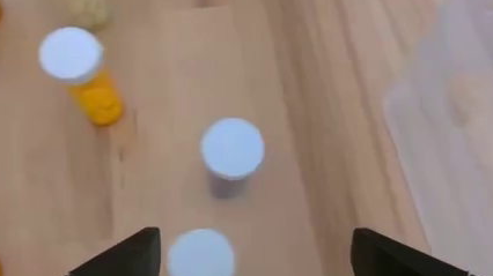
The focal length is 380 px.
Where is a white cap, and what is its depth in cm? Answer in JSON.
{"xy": [72, 50], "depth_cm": 16.7}
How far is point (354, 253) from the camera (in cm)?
10.5
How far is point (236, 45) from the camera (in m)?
0.24
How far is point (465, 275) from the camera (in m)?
0.08
